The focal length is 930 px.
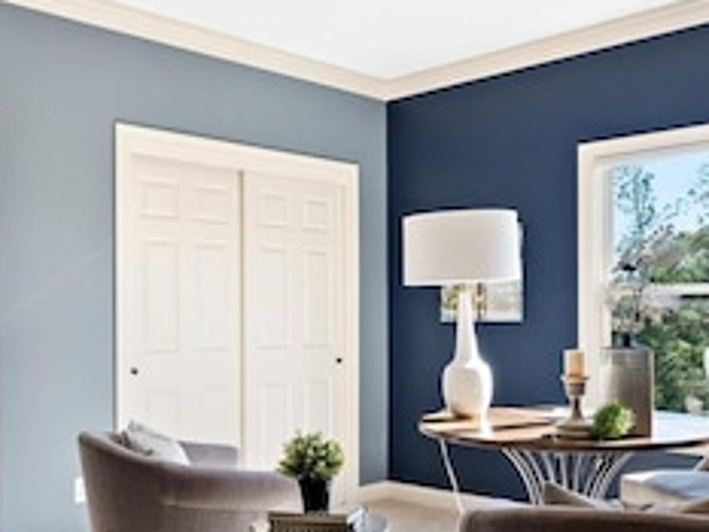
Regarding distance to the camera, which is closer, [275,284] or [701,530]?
[701,530]

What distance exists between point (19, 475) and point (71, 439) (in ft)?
0.97

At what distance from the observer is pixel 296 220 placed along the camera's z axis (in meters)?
5.36

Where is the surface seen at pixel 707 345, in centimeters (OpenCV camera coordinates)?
(169, 39, 457)

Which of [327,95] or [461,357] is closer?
[461,357]

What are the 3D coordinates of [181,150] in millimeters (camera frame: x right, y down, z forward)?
(-883, -574, 4687)

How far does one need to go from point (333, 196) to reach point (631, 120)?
173 centimetres

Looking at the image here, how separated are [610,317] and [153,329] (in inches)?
92.6

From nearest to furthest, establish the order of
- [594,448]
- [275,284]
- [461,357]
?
[594,448] < [461,357] < [275,284]

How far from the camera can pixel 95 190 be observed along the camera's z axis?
4.32 metres

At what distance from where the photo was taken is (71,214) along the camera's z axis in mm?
4216

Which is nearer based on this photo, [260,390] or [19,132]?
[19,132]

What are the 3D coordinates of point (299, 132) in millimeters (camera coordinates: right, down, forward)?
(-325, -754, 5364)

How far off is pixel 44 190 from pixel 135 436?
62.6 inches

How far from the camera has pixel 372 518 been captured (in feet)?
8.00

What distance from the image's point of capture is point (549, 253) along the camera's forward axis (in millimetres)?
5160

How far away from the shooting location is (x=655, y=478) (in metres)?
3.71

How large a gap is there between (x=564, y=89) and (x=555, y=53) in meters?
0.20

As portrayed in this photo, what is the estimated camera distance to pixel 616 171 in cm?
497

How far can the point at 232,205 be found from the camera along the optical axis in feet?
16.5

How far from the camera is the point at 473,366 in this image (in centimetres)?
348

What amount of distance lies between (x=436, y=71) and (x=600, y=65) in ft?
3.41

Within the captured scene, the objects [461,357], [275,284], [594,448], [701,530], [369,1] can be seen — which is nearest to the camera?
[701,530]
